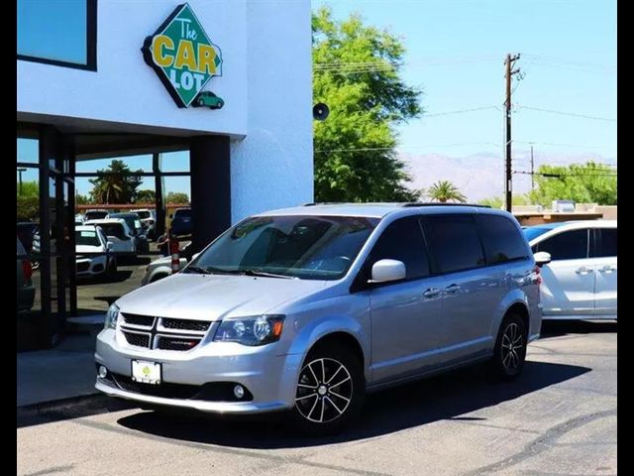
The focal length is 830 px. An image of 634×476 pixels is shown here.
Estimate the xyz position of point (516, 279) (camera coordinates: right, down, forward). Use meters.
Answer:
(2.05, 0.42, 8.51)

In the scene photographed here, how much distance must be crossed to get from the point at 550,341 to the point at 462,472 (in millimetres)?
6516

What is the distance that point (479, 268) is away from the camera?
8062mm

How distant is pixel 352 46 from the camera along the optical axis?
51.1 meters

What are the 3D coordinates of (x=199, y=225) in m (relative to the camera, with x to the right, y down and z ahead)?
(-1.75, -0.18, 12.37)

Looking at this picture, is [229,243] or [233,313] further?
[229,243]

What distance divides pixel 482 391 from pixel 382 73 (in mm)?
44331

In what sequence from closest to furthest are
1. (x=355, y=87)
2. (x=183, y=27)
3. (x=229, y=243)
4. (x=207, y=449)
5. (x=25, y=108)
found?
(x=207, y=449) < (x=229, y=243) < (x=25, y=108) < (x=183, y=27) < (x=355, y=87)

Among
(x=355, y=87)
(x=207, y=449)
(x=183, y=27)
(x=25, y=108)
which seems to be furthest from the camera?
(x=355, y=87)

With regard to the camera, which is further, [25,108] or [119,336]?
[25,108]

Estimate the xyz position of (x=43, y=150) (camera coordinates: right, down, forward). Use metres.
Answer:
(-3.37, -1.08, 10.21)

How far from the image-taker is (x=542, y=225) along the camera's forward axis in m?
13.1

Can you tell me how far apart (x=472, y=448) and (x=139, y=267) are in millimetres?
7931

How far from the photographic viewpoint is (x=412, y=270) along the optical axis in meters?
7.27

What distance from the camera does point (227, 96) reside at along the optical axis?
11766 mm

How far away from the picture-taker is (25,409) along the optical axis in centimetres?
716

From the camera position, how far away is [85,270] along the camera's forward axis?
12562 mm

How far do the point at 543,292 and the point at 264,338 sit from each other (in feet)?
23.1

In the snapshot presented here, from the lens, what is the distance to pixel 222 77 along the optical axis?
459 inches

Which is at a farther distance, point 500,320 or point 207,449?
point 500,320

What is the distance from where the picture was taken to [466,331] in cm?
772

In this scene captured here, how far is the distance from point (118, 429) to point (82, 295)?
6280 mm

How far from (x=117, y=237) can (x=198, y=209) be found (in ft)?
4.33
